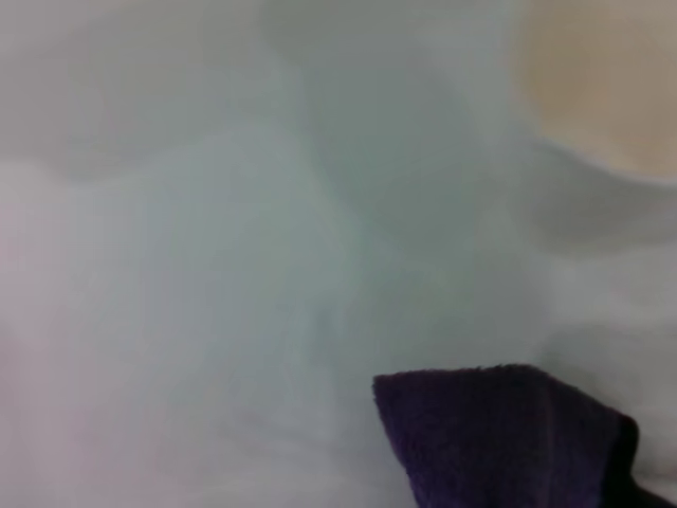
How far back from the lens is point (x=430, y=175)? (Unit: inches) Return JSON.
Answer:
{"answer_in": 10.8}
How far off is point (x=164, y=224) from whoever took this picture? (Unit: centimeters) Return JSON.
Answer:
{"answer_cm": 28.5}
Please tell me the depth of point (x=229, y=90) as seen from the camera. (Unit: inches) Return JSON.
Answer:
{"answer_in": 11.7}
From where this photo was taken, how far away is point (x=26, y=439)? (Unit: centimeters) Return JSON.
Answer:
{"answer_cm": 27.1}
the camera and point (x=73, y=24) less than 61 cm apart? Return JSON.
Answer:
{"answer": true}
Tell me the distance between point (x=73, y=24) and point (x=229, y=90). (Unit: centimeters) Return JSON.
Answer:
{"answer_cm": 8.4}
